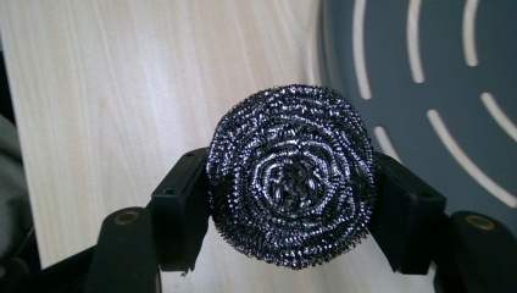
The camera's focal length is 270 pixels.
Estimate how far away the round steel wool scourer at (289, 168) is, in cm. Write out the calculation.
Physical span ~ 4.6 cm
Edge pixels: (271, 89), (311, 265)
Span in the image = sqrt((311 - 271)**2 + (265 - 89)**2) = 180 px
Depth = focal length * physical span / span in the image = 270 * 4.6 / 180 = 6.9 cm
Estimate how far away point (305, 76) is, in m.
0.20
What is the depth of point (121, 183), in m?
0.20
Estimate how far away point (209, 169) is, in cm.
7.3
